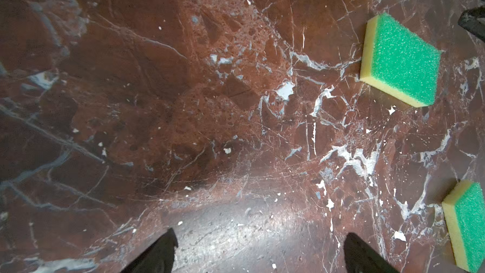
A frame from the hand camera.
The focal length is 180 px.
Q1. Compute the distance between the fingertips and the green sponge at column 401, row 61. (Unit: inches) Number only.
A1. 10

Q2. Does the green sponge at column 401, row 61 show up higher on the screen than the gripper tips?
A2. yes

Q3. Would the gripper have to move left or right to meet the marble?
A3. left

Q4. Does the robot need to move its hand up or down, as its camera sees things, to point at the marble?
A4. up

